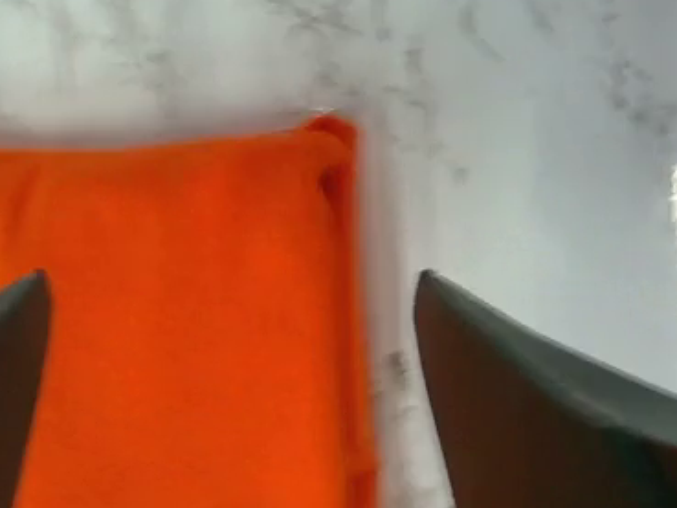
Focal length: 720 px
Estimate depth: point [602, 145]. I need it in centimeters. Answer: 18.3 cm from the camera.
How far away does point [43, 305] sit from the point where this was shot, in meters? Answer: 0.142 m, roughly.
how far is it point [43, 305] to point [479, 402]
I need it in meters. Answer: They're about 0.086 m apart.
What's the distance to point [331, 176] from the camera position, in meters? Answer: 0.181 m, roughly.
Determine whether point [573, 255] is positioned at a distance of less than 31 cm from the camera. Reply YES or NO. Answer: YES
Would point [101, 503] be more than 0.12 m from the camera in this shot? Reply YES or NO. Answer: YES
